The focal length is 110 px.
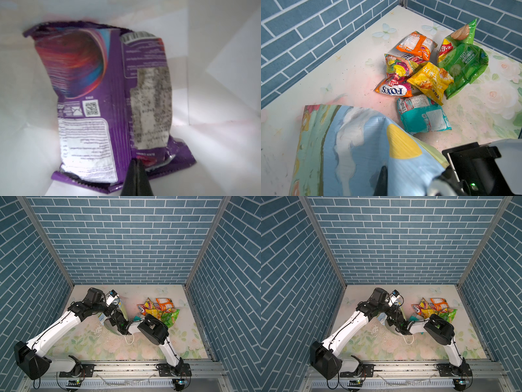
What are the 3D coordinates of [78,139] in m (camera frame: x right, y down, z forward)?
(-0.051, 0.038, 0.108)

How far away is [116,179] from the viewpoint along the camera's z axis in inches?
4.35

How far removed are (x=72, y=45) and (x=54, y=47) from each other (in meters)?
0.01

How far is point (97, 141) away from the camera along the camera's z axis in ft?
0.35

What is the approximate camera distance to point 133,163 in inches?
3.36

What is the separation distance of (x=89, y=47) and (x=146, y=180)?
0.10 metres

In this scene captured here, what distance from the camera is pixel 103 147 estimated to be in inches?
4.22

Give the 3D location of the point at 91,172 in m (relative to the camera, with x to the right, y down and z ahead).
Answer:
(-0.039, 0.071, 0.111)

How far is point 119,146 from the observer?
10.8cm

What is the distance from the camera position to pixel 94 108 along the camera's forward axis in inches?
3.93

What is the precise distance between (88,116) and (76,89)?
24 mm

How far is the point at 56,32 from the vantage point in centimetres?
8.6

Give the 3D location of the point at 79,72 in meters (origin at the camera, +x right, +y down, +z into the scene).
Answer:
(-0.041, -0.019, 0.090)

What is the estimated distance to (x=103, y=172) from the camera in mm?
110

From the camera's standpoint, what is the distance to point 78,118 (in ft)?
0.34

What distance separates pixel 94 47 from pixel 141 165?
93mm
